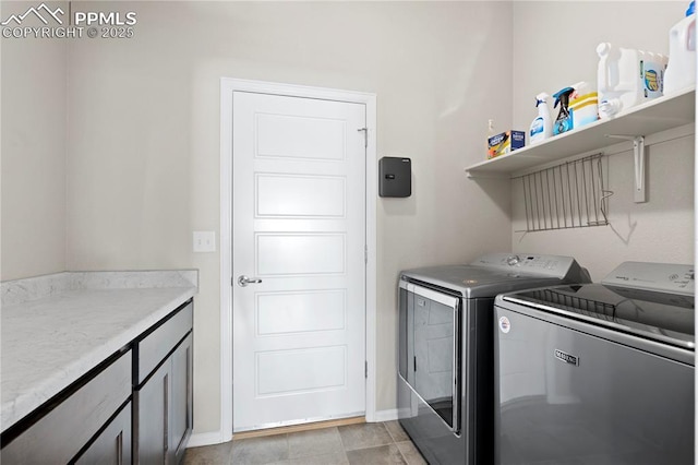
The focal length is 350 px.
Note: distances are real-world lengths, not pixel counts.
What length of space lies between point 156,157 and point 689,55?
232 cm

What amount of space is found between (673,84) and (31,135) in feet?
8.35

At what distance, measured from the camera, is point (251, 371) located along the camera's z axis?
6.86ft

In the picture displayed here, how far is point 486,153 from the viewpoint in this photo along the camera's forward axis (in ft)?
8.02

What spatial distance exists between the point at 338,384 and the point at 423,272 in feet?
2.96

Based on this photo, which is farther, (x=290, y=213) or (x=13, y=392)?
(x=290, y=213)

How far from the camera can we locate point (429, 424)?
1.81 metres

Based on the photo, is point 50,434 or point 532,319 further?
point 532,319

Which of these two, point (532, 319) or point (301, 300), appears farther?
point (301, 300)

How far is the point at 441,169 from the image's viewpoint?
2.38 metres

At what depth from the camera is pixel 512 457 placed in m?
1.34

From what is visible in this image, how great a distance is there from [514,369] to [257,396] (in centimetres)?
147

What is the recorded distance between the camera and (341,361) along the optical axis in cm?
223

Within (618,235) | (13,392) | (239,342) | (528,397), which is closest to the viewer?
(13,392)

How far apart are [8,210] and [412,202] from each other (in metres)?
2.02

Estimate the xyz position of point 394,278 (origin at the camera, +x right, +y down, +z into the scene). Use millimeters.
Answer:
(292, 299, 2279)

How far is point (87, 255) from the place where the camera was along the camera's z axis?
1879 mm

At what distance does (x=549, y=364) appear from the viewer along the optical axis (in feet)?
3.84

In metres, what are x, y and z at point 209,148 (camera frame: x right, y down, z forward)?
(-0.80, -0.48, 2.02)

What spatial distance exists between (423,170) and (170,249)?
1.62 metres

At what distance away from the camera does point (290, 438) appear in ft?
6.76

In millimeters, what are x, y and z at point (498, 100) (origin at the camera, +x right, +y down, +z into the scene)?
(1055, -925, 2482)

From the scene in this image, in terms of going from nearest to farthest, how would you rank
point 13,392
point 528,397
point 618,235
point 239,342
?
point 13,392, point 528,397, point 618,235, point 239,342
